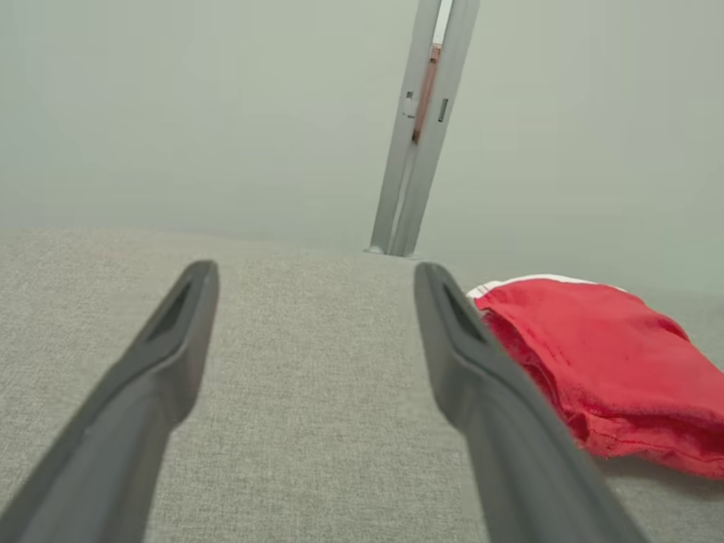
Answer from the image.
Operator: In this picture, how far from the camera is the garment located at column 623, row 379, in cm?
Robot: Maybe 30.7 cm.
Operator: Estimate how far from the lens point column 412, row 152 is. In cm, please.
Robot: 78.7 cm.
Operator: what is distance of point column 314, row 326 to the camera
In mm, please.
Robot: 368 mm.
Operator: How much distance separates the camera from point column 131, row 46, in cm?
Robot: Roughly 65.6 cm.
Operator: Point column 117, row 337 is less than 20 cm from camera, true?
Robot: Nope.
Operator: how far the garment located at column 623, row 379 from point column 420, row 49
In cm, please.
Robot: Close to 56.5 cm.
